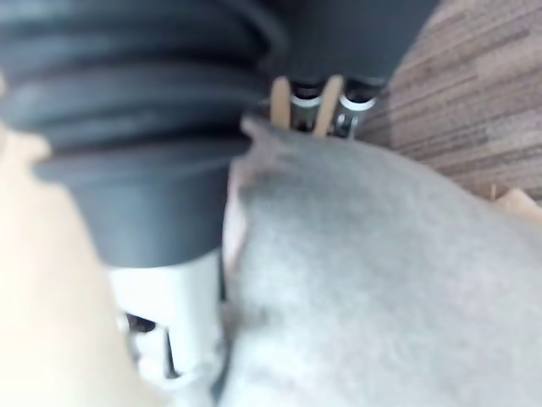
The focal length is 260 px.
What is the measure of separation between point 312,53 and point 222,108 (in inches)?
1.75

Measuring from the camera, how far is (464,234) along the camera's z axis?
112mm

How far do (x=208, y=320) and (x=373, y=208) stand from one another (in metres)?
0.08

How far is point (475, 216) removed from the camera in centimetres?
12.0

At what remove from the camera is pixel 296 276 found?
94 millimetres

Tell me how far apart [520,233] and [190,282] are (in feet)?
0.51

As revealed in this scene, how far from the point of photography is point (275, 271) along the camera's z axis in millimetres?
95

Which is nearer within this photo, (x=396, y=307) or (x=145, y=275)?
(x=145, y=275)

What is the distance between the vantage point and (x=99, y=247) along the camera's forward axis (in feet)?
0.21

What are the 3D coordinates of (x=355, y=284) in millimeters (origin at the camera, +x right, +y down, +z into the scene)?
(34, 26, 94)

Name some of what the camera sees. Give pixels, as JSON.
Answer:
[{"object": "cushion", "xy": [381, 279]}]

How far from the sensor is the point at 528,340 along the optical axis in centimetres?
9.0

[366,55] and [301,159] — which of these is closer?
[366,55]

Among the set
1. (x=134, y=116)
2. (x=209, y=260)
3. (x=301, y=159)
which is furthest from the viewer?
(x=301, y=159)

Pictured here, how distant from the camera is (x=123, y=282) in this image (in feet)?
0.23

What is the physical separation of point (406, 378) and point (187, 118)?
3.86 inches

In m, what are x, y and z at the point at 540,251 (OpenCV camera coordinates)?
(0.115, 0.016, 0.104)

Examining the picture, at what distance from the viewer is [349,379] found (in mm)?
79
